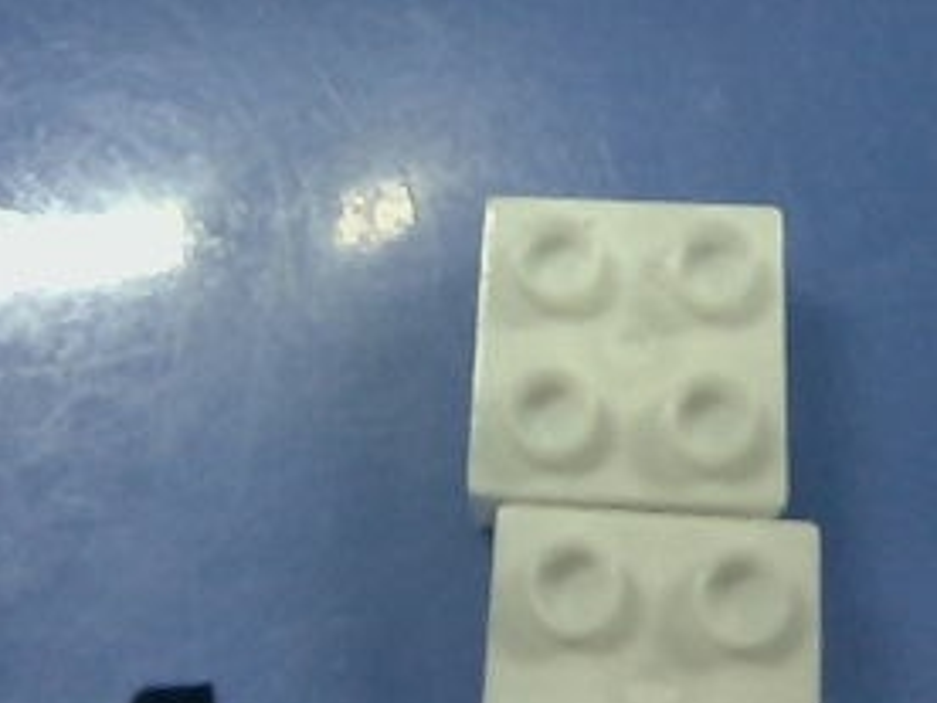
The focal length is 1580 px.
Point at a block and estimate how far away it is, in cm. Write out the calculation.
Position in the image: (653, 643)
Edges: (486, 680), (818, 700)
Size in pixels = √((818 − 486)² + (700 − 680)²) = 333 px
Actual size ≈ 3.1 cm
Depth = focal length × actual size / size in pixels = 1580 × 3.1 / 333 = 14.7 cm
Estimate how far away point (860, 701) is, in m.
0.17
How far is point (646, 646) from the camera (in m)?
0.15
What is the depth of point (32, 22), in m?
0.20
